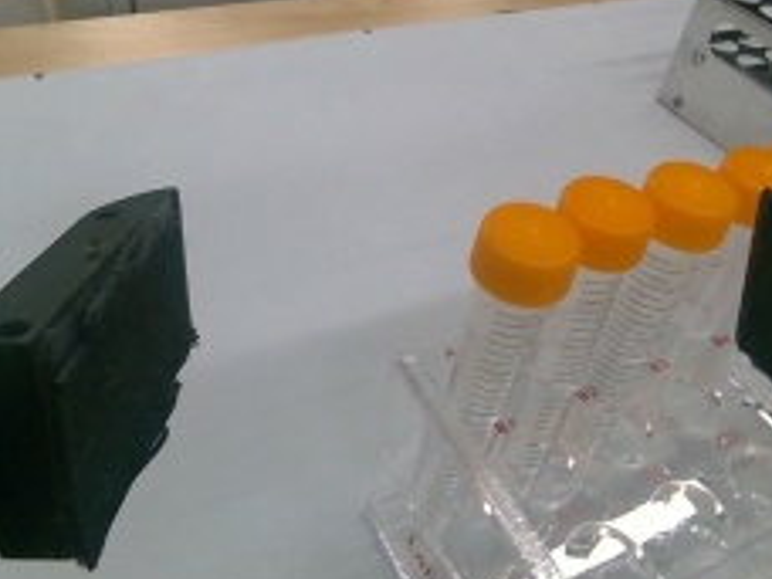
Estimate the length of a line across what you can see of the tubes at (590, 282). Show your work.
Actual size ~ 6.4 cm
Edge pixels: (554, 445), (614, 177)
Size in pixels = sqrt((614 - 554)**2 + (445 - 177)**2) = 275 px
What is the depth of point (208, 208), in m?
0.325
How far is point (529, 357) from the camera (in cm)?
16.3
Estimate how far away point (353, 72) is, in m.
0.437
